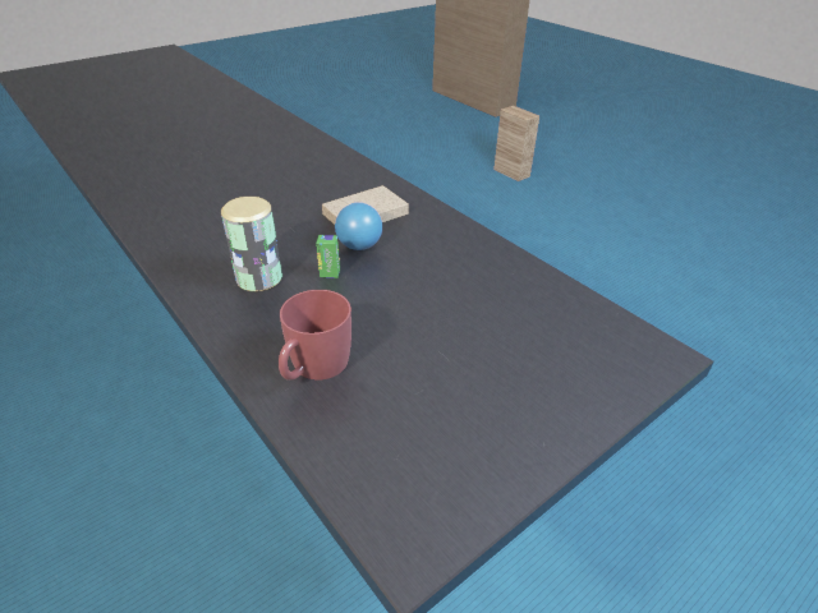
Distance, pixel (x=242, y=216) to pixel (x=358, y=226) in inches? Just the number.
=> 7.1
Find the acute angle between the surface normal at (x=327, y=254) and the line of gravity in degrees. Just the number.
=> 90
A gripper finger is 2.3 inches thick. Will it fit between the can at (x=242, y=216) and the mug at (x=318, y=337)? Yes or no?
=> yes
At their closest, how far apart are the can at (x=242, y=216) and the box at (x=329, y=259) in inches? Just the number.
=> 2.2
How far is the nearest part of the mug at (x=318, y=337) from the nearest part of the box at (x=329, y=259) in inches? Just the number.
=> 5.3
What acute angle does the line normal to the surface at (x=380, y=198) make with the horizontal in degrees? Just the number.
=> 90
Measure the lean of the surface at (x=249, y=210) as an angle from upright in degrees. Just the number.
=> 89
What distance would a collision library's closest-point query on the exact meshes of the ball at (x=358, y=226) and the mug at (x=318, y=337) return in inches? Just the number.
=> 7.3
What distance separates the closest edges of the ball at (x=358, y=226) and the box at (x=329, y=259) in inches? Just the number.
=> 1.3
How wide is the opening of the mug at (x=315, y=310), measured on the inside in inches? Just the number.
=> 3.1
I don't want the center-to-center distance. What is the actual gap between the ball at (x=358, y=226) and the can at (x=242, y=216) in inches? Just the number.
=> 3.9
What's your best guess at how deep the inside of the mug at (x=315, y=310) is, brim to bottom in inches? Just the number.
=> 3.0
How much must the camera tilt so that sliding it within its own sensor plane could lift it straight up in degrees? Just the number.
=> 39
